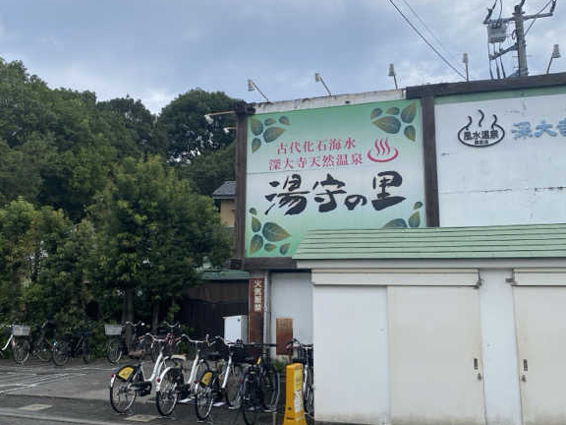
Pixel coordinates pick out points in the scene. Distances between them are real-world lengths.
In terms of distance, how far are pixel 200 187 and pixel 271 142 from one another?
3258 centimetres

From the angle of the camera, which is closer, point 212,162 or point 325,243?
point 325,243

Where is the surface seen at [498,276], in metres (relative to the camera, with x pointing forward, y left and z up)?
(7.94, -3.02, -0.90)

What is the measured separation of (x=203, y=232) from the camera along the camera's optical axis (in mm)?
17660

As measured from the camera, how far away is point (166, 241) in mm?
16885

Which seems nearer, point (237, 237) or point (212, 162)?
point (237, 237)

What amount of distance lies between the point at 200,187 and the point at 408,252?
1479 inches

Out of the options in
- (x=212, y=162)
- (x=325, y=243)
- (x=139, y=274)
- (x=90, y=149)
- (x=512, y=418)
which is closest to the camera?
(x=512, y=418)

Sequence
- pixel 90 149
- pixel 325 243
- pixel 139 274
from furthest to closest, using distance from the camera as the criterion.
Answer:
pixel 90 149 > pixel 139 274 > pixel 325 243

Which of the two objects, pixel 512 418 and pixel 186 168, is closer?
pixel 512 418

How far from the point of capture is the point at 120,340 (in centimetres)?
1650

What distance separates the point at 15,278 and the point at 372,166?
1275 centimetres

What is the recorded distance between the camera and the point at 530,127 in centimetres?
1117

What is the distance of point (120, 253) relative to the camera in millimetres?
16609

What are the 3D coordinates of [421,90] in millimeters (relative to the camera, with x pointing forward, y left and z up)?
(11861, -2925, 2604)

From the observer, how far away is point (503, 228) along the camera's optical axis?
8.76 metres

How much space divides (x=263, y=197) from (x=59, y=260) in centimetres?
818

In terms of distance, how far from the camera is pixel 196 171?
45.2 m

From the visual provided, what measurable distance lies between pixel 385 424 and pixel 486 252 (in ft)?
9.19

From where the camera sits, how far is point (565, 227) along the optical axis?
8559 millimetres

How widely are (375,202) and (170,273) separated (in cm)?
763

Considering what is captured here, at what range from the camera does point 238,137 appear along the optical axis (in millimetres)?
12932

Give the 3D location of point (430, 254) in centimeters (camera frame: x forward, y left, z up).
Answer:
(812, -213, -60)
